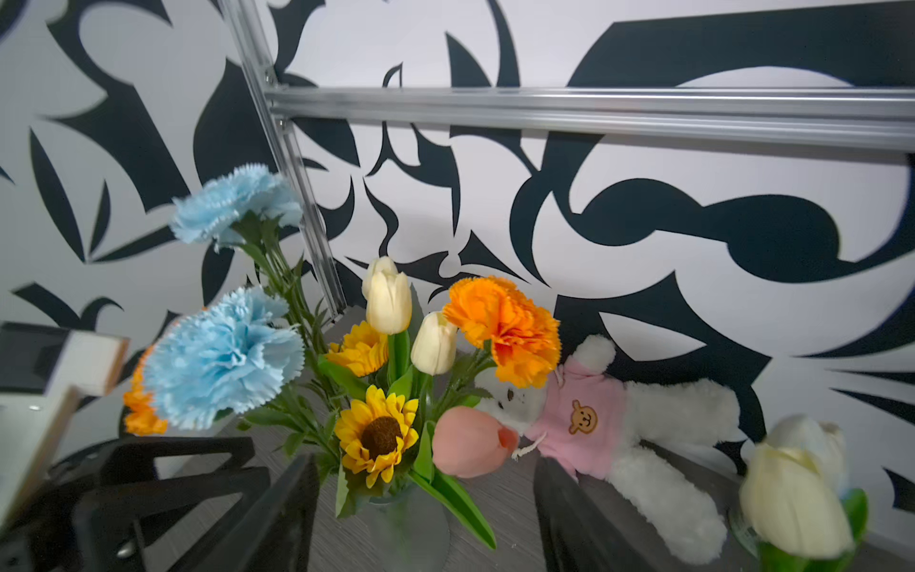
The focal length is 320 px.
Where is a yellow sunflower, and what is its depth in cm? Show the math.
Location: (373, 430)
Opposite edges: (343, 410), (404, 450)
Size in the image = sqrt((404 - 343)**2 + (450 - 410)**2) = 73 px
Actual size ~ 5.6 cm
Depth = focal length * actual size / size in the image = 320 * 5.6 / 73 = 24.5 cm
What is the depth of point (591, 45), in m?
0.288
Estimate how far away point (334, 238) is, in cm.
65.6
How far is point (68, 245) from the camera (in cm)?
37.7
